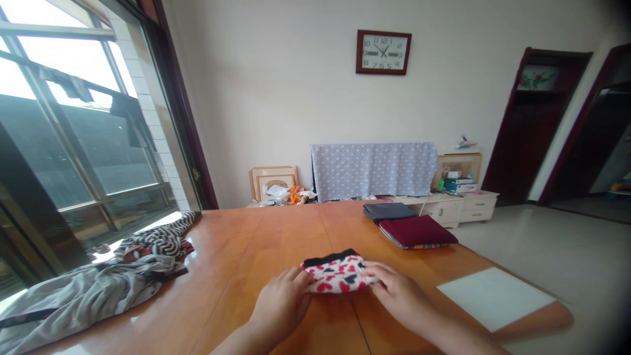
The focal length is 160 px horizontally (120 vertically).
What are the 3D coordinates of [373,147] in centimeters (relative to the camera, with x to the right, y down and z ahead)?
(54.6, -44.5, 152.3)

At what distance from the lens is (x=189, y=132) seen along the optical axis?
1.25 metres

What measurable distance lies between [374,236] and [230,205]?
1733 millimetres

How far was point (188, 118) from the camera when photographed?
1.22m

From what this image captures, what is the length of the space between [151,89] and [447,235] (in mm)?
1992

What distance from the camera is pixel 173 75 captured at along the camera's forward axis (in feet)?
3.64

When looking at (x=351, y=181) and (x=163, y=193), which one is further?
(x=163, y=193)

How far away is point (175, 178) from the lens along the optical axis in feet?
4.56

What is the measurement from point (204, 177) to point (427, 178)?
2.28 metres

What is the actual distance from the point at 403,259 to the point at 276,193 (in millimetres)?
1345

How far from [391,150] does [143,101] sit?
82.21 inches

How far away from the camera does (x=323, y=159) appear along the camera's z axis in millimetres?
1450

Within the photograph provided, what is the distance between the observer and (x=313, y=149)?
141.0cm

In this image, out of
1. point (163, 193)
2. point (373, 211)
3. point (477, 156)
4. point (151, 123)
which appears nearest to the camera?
point (373, 211)

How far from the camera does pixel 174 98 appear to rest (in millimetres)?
1135

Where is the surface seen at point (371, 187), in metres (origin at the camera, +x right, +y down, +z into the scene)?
(0.576, 0.072, 1.662)

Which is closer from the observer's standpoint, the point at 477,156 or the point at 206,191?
the point at 206,191

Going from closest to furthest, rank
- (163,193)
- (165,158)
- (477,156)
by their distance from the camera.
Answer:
1. (165,158)
2. (477,156)
3. (163,193)

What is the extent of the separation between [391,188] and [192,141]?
1944 mm

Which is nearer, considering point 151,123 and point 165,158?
point 151,123

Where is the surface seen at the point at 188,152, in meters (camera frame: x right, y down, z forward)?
(-1.029, -0.313, 1.257)

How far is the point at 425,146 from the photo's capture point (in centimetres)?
162.9

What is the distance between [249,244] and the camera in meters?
0.59
